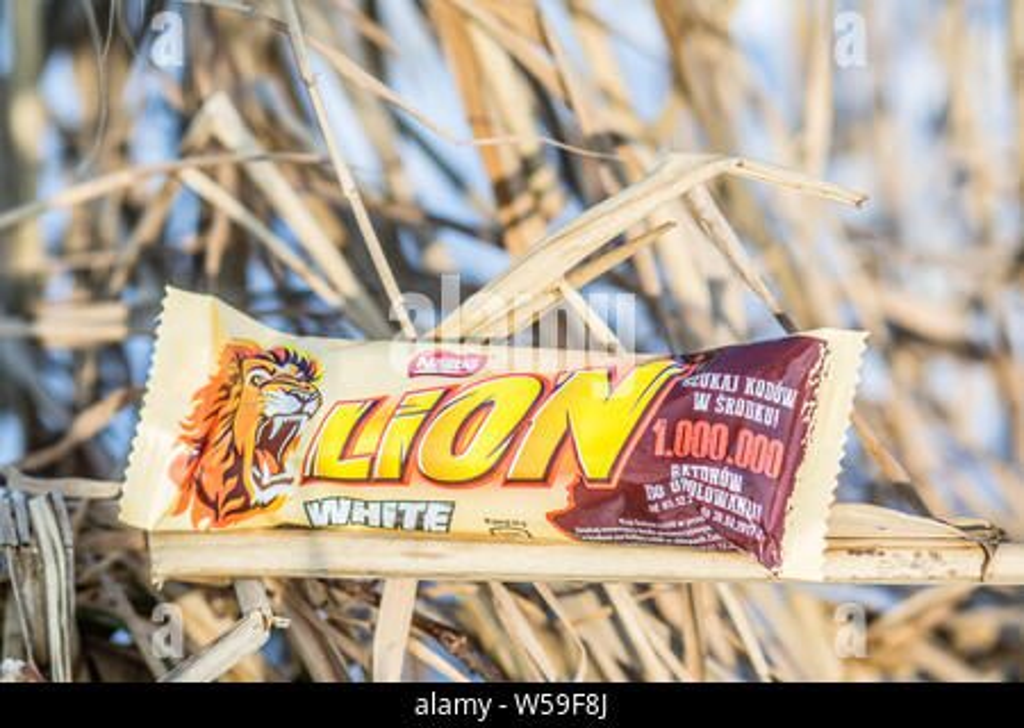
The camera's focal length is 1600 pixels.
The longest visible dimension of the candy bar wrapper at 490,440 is 6 inches.
